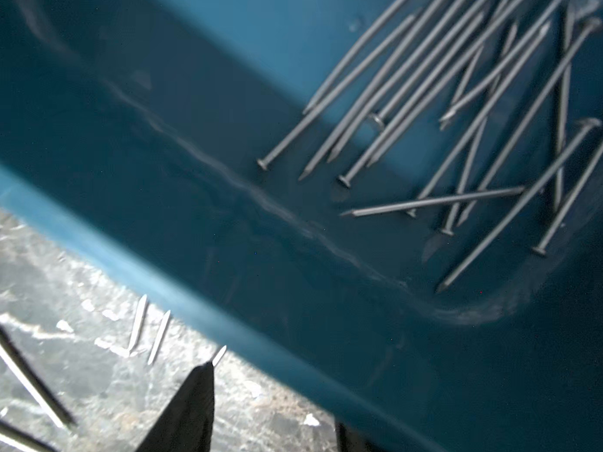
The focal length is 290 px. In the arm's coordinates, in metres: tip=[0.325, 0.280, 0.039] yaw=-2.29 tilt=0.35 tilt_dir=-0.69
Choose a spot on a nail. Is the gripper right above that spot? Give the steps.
Nail: at (588, 123)
Going straight down, the gripper lands at: (273, 336)
Error right in the picture ~ 0.115 m
Error up in the picture ~ 0.080 m
Picture right, in the arm's axes = (cos(yaw), sin(yaw)) = (cos(-2.29), sin(-2.29)) = (-0.659, -0.752)
Picture up, in the arm's axes = (-sin(yaw), cos(yaw)) = (0.752, -0.659)
Move = error right * picture right + error up * picture up = 0.115 * (-0.659, -0.752) + 0.080 * (0.752, -0.659) = (-0.016, -0.139) m
Goal = tip + move = (0.325, 0.280) + (-0.016, -0.139) = (0.309, 0.141) m
Distance to move = sqrt((-0.016)**2 + (-0.139)**2) = 0.140 m
Lined up (within 0.02 m)? 0.140 >= 0.02, so no
